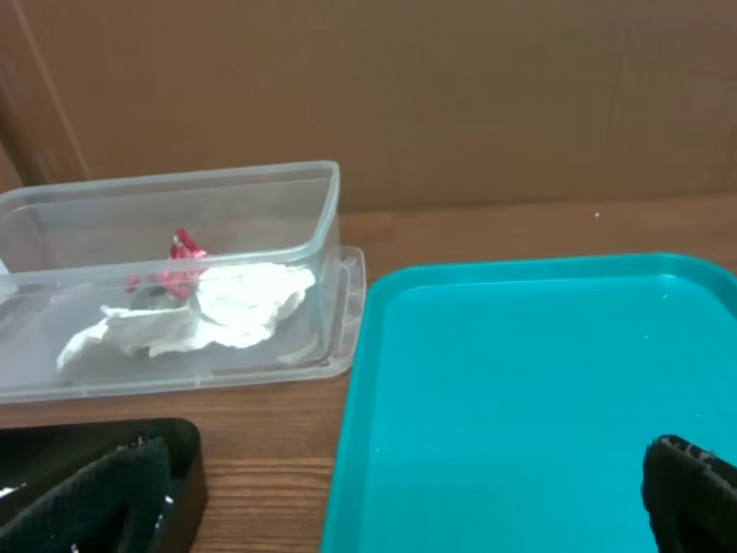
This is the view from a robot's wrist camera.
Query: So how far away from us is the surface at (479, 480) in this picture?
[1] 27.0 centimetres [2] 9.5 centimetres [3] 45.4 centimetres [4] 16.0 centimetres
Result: [1] 27.0 centimetres
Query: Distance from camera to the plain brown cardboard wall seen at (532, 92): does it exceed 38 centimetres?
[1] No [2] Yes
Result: [2] Yes
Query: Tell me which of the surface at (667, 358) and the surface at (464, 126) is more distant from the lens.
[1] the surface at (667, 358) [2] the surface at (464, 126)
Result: [2] the surface at (464, 126)
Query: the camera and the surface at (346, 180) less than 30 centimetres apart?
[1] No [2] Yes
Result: [1] No
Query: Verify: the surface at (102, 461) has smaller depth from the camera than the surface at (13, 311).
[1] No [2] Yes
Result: [2] Yes
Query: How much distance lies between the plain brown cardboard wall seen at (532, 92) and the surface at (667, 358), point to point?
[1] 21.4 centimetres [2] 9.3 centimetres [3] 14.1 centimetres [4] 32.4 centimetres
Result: [4] 32.4 centimetres
